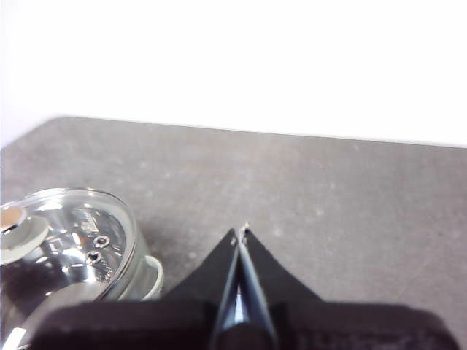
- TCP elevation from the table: 30.4 centimetres
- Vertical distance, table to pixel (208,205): 0.0 centimetres
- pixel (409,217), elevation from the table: 0.0 centimetres
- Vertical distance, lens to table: 40.3 centimetres
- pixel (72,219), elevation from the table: 10.6 centimetres
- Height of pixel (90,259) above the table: 4.5 centimetres
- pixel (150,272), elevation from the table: 10.7 centimetres
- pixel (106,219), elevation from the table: 11.1 centimetres
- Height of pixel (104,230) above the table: 9.3 centimetres
